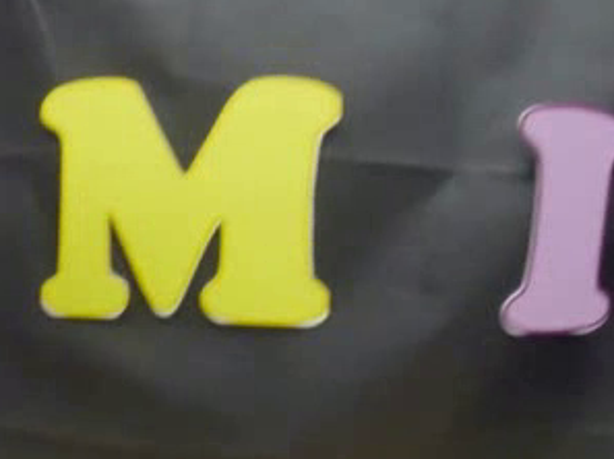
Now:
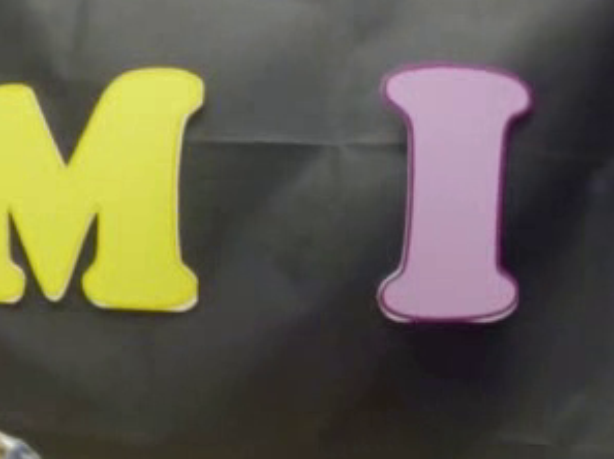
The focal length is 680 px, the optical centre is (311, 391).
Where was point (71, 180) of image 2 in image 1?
[190, 189]
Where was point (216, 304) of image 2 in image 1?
[344, 320]
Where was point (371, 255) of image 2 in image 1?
[494, 274]
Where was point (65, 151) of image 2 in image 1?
[182, 158]
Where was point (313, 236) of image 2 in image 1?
[442, 256]
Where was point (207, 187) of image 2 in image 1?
[338, 203]
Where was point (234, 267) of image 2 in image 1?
[365, 284]
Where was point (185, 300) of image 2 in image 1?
[314, 316]
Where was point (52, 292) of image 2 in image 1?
[163, 307]
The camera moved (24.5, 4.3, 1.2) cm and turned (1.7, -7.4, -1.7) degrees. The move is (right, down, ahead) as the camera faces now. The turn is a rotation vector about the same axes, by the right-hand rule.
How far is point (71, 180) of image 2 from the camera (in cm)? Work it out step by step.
In image 1: (190, 189)
Lens distortion: too large to triangulate
Depth by eye ≈ 73.4 cm
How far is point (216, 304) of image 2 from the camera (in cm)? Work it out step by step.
In image 1: (344, 320)
Lens distortion: too large to triangulate
Depth by eye ≈ 76.7 cm
